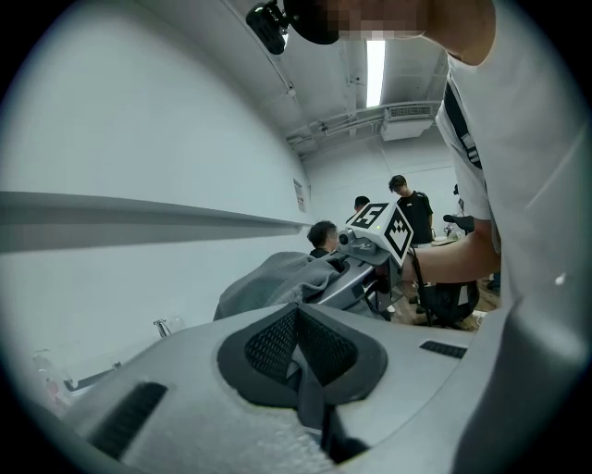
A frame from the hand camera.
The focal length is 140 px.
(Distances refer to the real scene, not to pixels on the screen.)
* **measured distance pixel x=224, y=183 to pixel x=246, y=241:** 0.5 m
* **pixel x=182, y=229-pixel x=271, y=240 closer to camera:** pixel x=182, y=229
* **distance camera to pixel x=337, y=190:** 2.6 m
* **depth to pixel x=224, y=183:** 0.8 m
